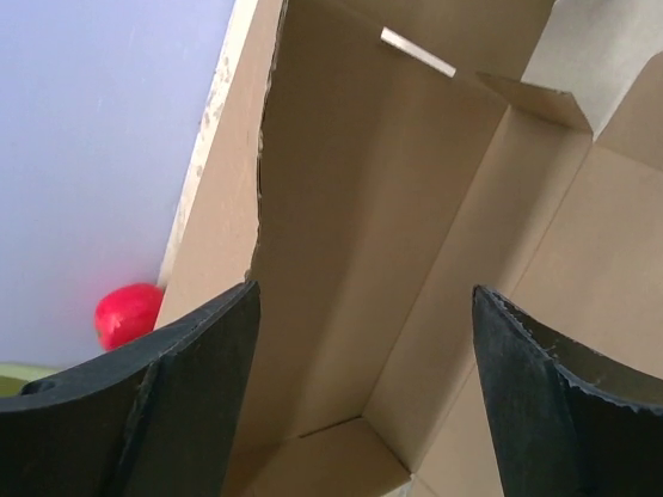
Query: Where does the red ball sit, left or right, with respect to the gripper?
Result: left
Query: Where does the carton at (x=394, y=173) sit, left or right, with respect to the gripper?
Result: right
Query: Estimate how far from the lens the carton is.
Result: 25.8 centimetres
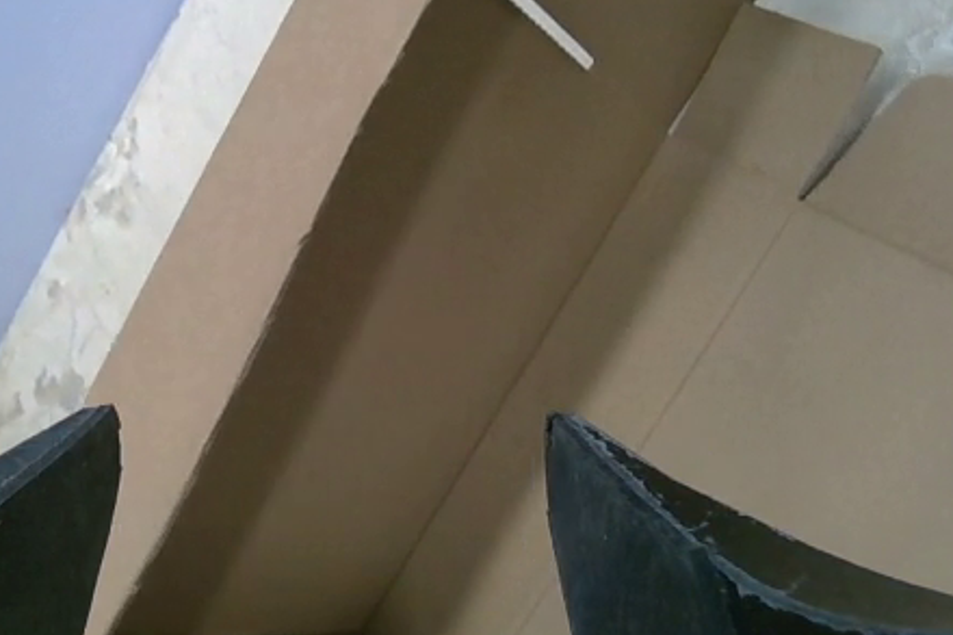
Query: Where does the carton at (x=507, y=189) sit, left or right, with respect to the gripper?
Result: right
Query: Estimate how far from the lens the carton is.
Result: 31.4 centimetres
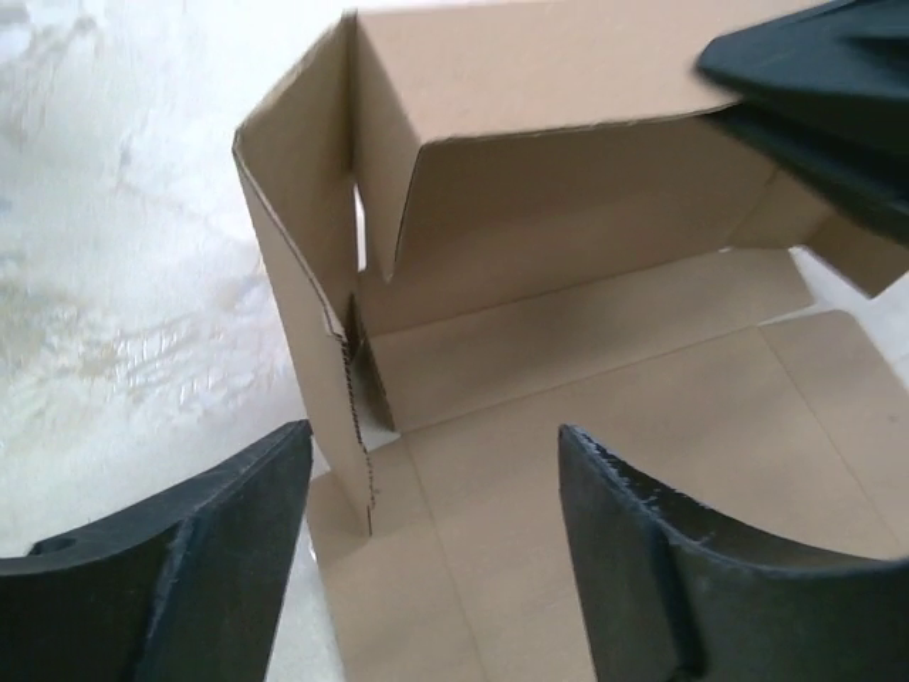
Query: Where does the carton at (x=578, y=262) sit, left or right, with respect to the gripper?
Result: right
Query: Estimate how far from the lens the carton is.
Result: 32.7 centimetres
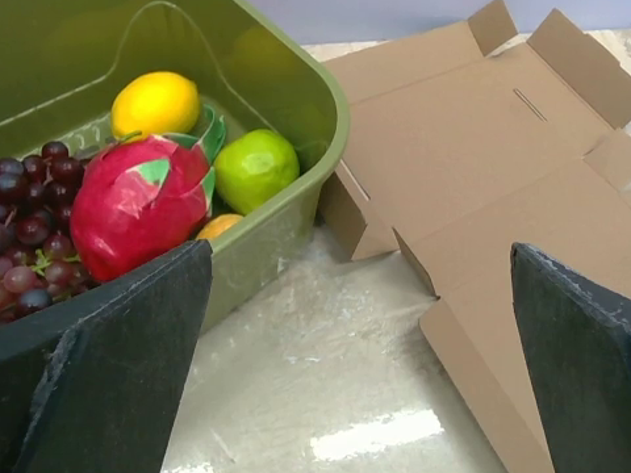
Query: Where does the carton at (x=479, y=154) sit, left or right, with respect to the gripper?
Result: right
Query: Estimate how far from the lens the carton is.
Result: 57.7 centimetres
